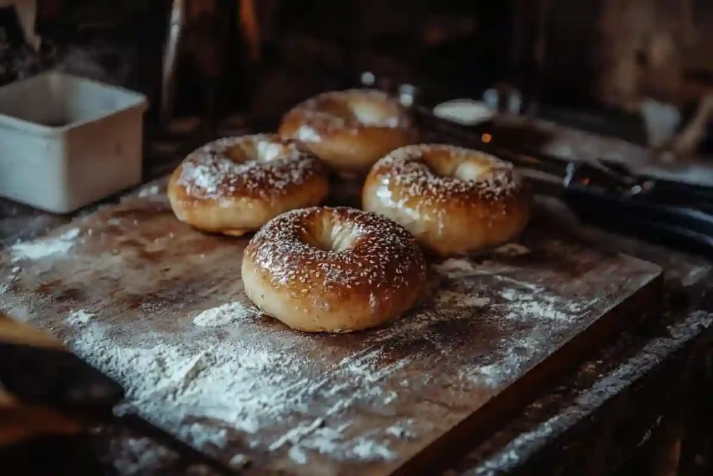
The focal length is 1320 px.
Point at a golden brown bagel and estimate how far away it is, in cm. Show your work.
Pixel: (332, 270)
Edge pixels: (242, 267), (425, 271)
Apparent span = √((425 − 242)² + (271 − 267)²) = 183 px
Physical span ≈ 10.3 cm
Distance from the camera = focal length × physical span / apparent span = 1320 × 10.3 / 183 = 74.3 cm
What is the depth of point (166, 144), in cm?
101.4
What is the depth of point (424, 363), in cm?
71.8
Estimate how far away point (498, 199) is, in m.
0.82
